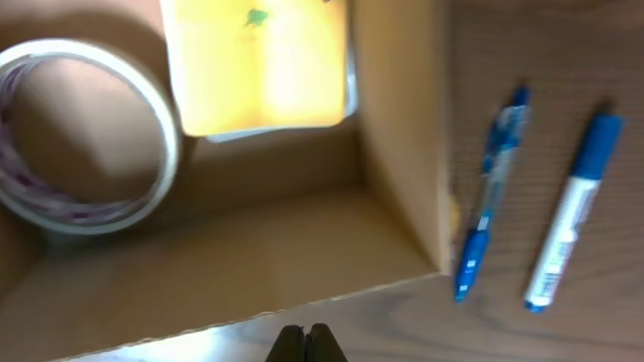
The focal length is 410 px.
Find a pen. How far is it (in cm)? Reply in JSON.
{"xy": [510, 120], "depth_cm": 23.0}
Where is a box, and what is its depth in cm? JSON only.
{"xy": [301, 221], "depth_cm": 20.8}
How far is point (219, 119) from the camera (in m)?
0.189
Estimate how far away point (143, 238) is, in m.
0.221
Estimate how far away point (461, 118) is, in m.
0.232
